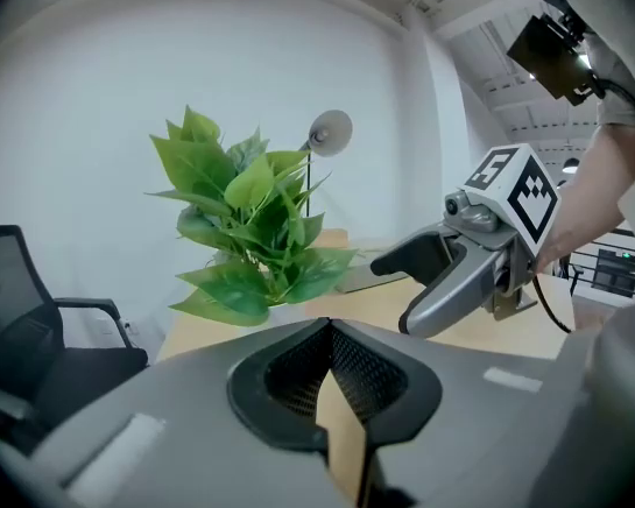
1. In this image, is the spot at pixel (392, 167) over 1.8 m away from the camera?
no
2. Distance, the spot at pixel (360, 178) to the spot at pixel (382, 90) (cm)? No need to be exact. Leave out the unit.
71
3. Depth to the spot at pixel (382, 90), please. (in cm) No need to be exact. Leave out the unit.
87
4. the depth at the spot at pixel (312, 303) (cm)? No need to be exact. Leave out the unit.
35
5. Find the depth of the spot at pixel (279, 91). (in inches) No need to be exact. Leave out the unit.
26
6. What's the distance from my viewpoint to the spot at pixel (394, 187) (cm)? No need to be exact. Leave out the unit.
107
